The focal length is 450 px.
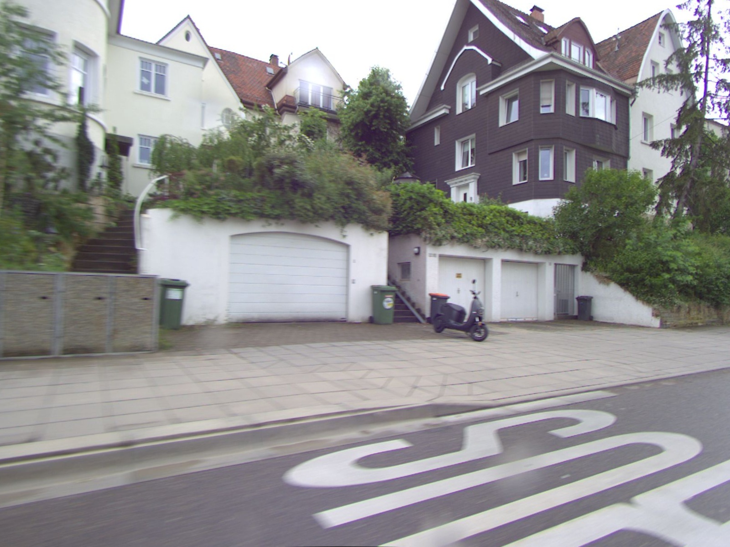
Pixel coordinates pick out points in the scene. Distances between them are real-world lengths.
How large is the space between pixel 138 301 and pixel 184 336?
1.61 meters

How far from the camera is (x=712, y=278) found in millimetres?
17490

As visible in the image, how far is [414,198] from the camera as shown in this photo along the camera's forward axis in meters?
14.6

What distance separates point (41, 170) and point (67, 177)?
1644 millimetres

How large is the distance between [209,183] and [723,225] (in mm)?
28976

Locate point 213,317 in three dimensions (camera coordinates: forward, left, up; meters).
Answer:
(10.67, 3.66, -1.03)

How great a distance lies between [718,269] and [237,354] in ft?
61.0

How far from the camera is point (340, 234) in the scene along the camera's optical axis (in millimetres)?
12712

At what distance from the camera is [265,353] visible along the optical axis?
7343mm

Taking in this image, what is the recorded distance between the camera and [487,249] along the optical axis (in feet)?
51.9

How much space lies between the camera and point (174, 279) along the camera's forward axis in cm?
946

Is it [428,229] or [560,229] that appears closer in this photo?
[428,229]

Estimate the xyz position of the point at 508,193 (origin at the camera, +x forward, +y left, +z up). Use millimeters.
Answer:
(22927, -7178, 3843)

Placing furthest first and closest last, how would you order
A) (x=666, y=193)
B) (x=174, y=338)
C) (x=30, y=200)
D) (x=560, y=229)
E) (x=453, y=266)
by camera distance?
1. (x=666, y=193)
2. (x=560, y=229)
3. (x=453, y=266)
4. (x=30, y=200)
5. (x=174, y=338)

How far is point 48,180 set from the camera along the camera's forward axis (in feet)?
30.0

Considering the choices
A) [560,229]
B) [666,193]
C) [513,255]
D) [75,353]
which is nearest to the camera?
[75,353]

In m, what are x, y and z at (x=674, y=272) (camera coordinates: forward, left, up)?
(15.93, -10.61, 0.02)

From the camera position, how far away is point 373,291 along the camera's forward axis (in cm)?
1271

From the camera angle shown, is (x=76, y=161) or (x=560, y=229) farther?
(x=560, y=229)

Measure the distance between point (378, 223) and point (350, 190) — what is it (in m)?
1.38

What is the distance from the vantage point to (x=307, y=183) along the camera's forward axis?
1169 centimetres

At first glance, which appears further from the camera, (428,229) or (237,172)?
(428,229)

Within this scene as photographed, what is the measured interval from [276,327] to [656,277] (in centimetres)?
1343
